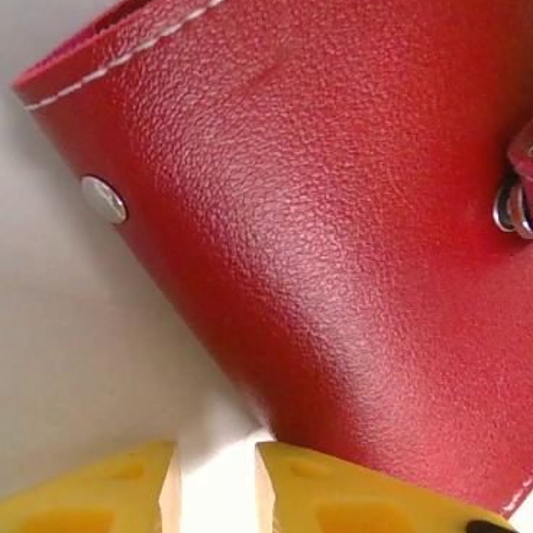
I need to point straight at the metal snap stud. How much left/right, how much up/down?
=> Left: 1.4 cm, up: 4.8 cm.
